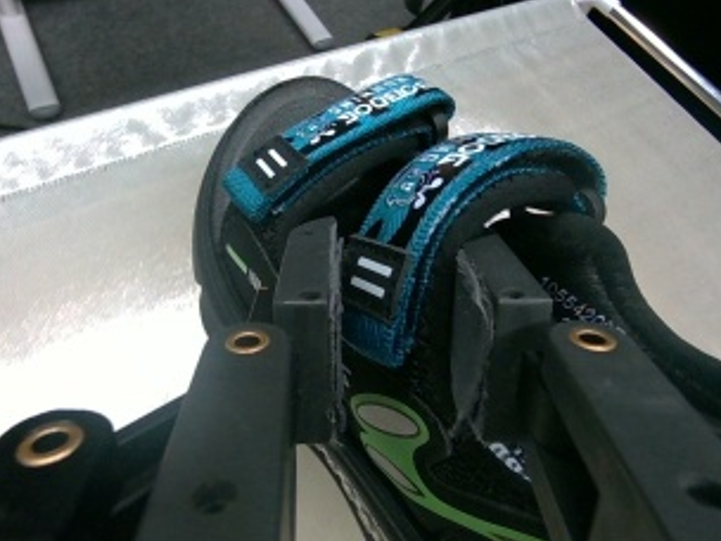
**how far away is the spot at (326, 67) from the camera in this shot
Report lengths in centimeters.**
It's roughly 26.7 centimeters from the lens.

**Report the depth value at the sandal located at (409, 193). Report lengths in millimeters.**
It's 99 millimeters away.

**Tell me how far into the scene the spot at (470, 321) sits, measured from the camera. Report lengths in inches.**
Its depth is about 3.5 inches.

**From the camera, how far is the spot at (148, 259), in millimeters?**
I'd estimate 202 millimeters.

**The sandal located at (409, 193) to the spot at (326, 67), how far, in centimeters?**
Just about 19.2 centimeters.

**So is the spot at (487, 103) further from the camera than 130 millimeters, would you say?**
Yep.

